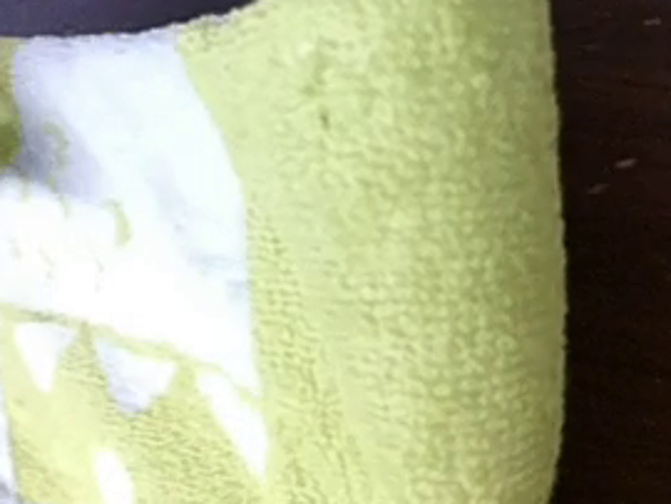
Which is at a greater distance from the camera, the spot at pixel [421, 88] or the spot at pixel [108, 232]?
spot at pixel [108, 232]
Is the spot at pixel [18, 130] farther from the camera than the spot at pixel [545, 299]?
Yep
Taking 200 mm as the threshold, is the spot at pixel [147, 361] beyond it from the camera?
Nope
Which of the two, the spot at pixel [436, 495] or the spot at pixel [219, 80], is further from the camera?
spot at pixel [219, 80]
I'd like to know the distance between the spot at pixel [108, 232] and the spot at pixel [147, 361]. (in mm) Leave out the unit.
25
